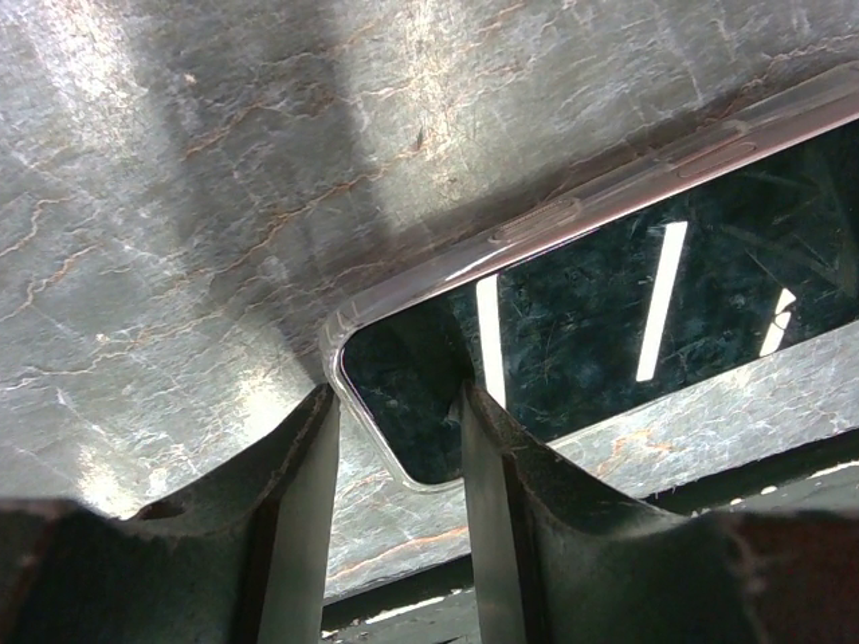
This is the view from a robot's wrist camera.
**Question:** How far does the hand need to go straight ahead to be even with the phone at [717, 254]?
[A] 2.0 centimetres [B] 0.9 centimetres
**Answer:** A

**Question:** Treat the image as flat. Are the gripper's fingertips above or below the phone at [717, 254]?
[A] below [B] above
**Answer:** A

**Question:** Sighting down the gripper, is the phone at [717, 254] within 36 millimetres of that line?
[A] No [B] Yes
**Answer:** A

